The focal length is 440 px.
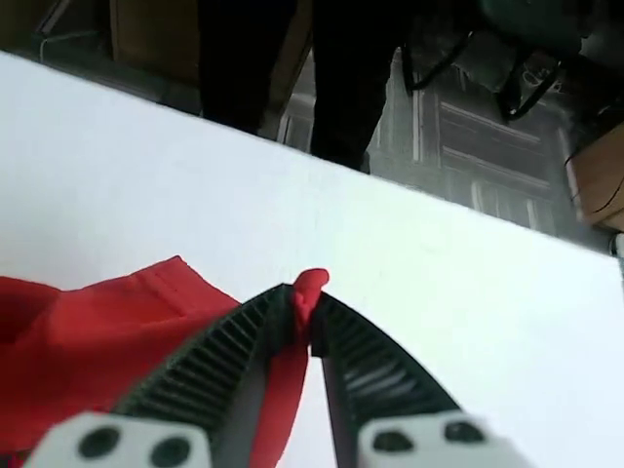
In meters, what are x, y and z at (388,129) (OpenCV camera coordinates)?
(0.230, -0.359, 1.502)

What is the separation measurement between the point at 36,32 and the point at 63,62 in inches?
5.44

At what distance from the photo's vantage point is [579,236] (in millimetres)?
1583

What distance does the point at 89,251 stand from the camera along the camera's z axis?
0.34 metres

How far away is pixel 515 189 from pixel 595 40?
0.76 meters

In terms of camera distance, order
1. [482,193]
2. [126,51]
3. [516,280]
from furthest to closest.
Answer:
1. [482,193]
2. [126,51]
3. [516,280]

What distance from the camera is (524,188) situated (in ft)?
5.23

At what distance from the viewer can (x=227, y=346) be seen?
103 millimetres

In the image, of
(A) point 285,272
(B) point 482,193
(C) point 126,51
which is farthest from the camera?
(B) point 482,193

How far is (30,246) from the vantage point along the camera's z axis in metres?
0.32

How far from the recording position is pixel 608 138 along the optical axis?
1.61 metres

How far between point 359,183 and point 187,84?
1054 mm

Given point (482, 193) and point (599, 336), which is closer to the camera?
point (599, 336)

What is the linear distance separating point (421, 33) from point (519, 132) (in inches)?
21.81

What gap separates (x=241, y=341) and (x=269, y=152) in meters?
0.34

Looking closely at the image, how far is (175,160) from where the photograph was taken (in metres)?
0.39

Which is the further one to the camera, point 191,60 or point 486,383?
point 191,60

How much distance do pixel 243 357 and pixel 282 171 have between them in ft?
1.11

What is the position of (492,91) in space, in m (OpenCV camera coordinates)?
(0.688, -0.574, 1.769)

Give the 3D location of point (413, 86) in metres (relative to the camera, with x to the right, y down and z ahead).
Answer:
(0.340, -0.544, 1.619)

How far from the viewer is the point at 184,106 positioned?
1.27 meters

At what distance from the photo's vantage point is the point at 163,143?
1.299ft

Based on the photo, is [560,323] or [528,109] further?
[528,109]
